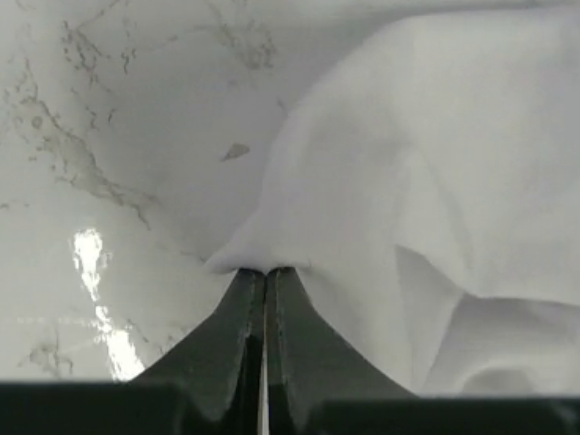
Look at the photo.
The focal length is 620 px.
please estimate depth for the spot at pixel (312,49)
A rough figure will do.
About 25 centimeters.
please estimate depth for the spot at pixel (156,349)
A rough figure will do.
About 26 centimeters.
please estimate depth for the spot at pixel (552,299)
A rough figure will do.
About 28 centimeters.
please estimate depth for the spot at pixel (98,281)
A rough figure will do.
About 25 centimeters.
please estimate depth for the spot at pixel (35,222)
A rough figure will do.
About 24 centimeters.
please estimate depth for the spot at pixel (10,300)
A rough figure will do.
About 24 centimeters.
